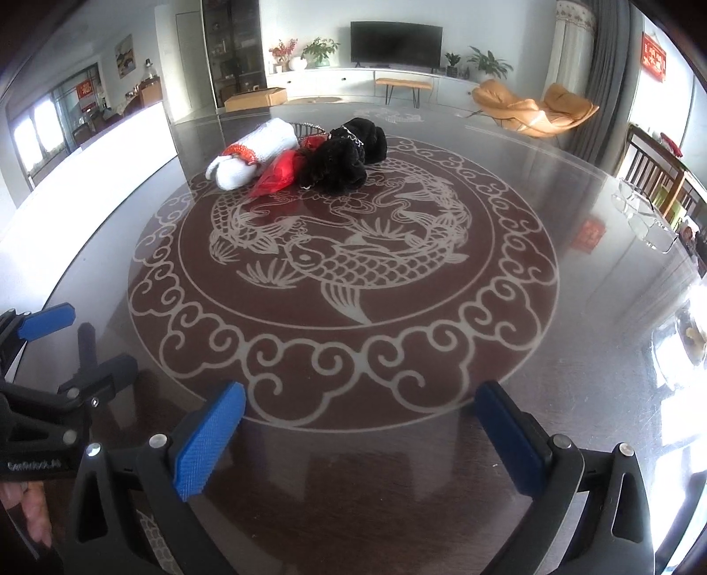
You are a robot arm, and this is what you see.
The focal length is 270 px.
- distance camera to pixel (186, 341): 13.1 centimeters.
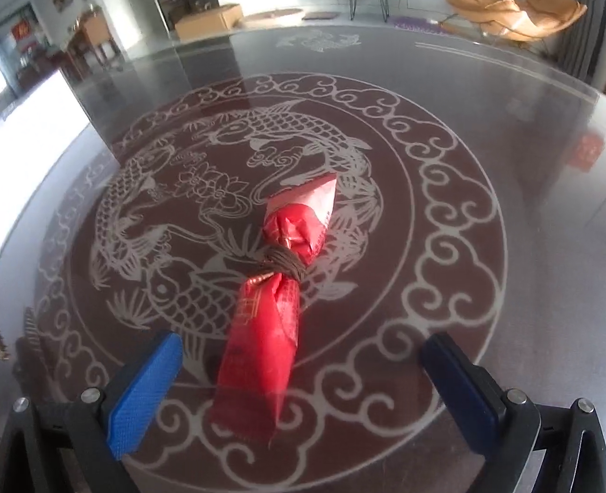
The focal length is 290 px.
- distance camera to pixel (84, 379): 12.2 centimeters.
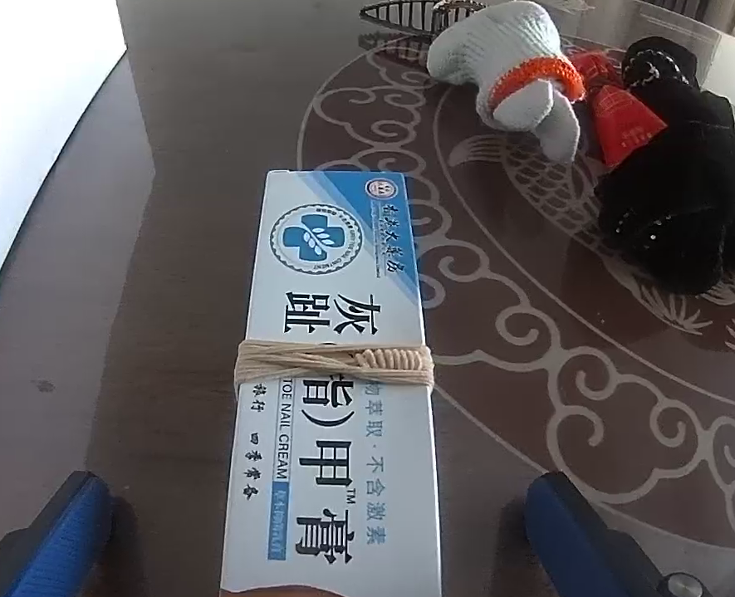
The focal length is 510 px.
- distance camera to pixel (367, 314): 11.1 centimeters.
